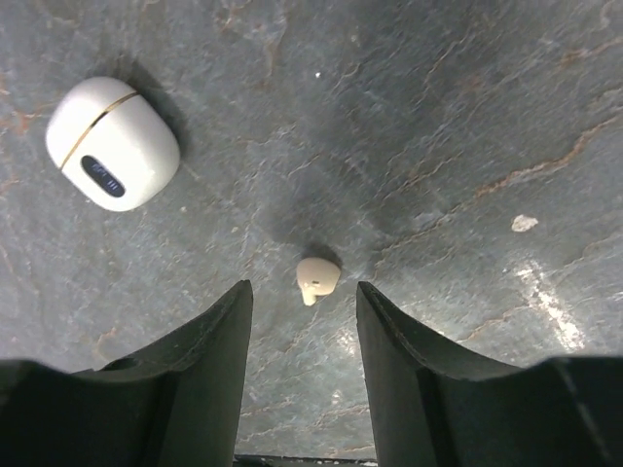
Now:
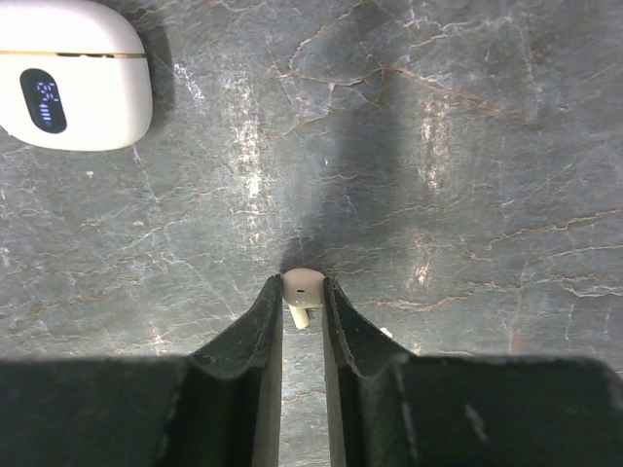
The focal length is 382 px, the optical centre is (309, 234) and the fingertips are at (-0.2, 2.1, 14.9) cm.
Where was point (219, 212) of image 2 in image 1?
[276, 185]
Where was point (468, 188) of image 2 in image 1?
out of view
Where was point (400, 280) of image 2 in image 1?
[498, 148]
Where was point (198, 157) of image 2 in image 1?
[229, 147]
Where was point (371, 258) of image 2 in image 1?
[442, 143]
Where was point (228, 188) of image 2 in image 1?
[267, 158]
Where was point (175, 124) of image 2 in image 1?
[197, 131]
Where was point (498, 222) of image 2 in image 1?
out of view
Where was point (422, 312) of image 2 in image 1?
[559, 172]
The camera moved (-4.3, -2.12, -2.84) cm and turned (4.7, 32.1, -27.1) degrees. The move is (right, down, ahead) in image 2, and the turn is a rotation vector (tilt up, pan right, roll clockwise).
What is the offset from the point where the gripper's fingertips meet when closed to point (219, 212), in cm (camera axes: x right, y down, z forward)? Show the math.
Same point in image 1: (276, 185)
Lens distortion: small
Corrected for the turn = (276, 185) rotated by (-4.7, -32.1, 27.1) degrees = (60, 140)
Disparity in x = 60 - 219 = -159 px
Pixels from centre = 60 - 309 = -249 px
Depth = (focal length · move right - pixels from centre · move ahead) / disparity = (382 · (-4.3) - (-249) · (-2.84)) / (-159) = (-1642.6 - 707.16) / (-159) = -2349.76 / (-159) = 14.8 cm
Right of the camera = (x - centre x) · depth / focal length = (219 - 309) · 14.8 / 382 = -3.5 cm
Down from the camera = (y - centre y) · depth / focal length = (212 - 234) · 14.8 / 382 = -0.9 cm
From the fingertips = (right, down, depth) - fingertips = (-3.5, -0.9, 14.8) - (-0.2, 2.1, 14.9) = (-3.3, -3.0, -0.1) cm
Is that point where the fingertips would close? no
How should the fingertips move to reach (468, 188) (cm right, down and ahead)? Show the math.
Same point in image 1: out of view, so can't triangulate
Depth by eye ≈ 13.2 cm
Right of the camera = (x - centre x) · depth / focal length = (468 - 309) · 13.2 / 382 = 5.5 cm
Down from the camera = (y - centre y) · depth / focal length = (188 - 234) · 13.2 / 382 = -1.6 cm
From the fingertips = (right, down, depth) - fingertips = (5.5, -1.6, 13.2) - (-0.2, 2.1, 14.9) = (5.7, -3.7, -1.7) cm
Is that point where the fingertips would close? no
